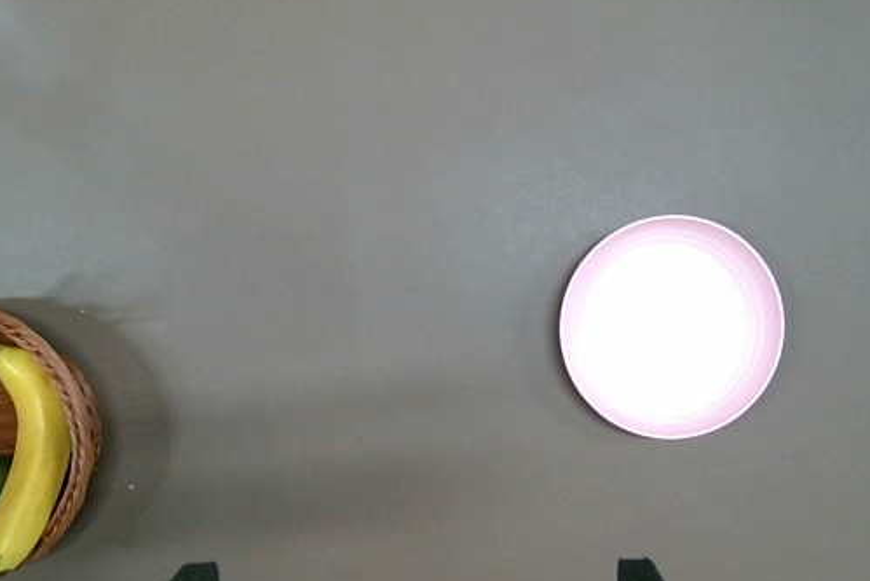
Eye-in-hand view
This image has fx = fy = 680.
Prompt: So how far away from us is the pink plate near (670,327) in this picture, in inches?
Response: approx. 24.1 inches

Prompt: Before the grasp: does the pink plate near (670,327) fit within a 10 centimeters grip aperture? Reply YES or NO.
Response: NO

